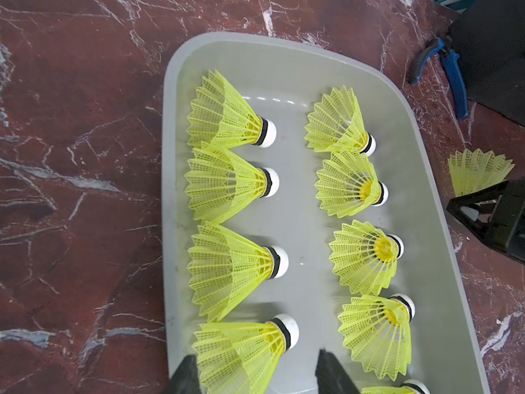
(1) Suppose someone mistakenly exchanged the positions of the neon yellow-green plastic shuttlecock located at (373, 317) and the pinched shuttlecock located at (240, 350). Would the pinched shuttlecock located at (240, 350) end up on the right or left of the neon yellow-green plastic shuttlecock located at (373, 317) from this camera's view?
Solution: right
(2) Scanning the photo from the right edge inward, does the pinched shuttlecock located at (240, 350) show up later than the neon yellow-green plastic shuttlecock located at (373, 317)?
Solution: yes
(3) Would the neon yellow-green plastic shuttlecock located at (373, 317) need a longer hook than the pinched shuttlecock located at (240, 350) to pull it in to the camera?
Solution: yes
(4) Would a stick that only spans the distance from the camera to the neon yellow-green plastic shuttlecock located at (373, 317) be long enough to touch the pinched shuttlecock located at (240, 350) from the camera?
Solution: yes
